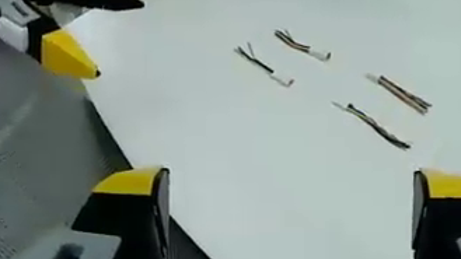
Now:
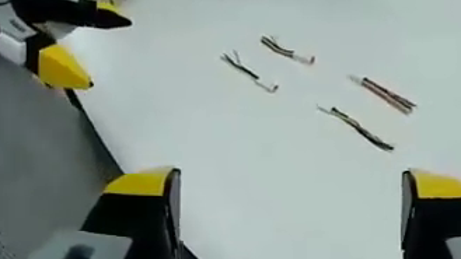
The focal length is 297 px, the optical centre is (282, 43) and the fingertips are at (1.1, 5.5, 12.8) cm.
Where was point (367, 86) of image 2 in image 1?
[384, 85]
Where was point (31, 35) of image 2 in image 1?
[34, 19]
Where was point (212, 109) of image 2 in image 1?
[224, 101]
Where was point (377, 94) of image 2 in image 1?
[394, 93]
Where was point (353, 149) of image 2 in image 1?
[367, 146]
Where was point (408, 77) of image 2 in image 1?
[423, 77]
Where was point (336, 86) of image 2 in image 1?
[353, 83]
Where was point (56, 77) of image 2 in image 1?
[61, 65]
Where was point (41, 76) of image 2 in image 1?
[44, 63]
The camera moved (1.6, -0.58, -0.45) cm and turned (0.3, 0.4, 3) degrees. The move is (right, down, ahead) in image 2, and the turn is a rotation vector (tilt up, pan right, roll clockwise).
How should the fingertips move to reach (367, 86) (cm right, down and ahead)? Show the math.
In image 1: (384, 85)
Lens distortion: too large to triangulate
Depth ~ 32.0 cm
Right of the camera ~ 9.5 cm
Down from the camera ~ 4.8 cm
From the fingertips = (right, down, depth) - fingertips = (9.5, 4.8, 32.0) - (1.1, 5.5, 12.8) = (8.4, -0.7, 19.2) cm
Would the fingertips close on that exact spot? no
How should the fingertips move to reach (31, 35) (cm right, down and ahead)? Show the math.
In image 1: (34, 19)
Lens distortion: too large to triangulate
Depth ~ 18.1 cm
Right of the camera ~ -20.9 cm
Down from the camera ~ -0.7 cm
From the fingertips = (right, down, depth) - fingertips = (-20.9, -0.7, 18.1) - (1.1, 5.5, 12.8) = (-22.0, -6.2, 5.3) cm
Would the fingertips close on that exact spot? no
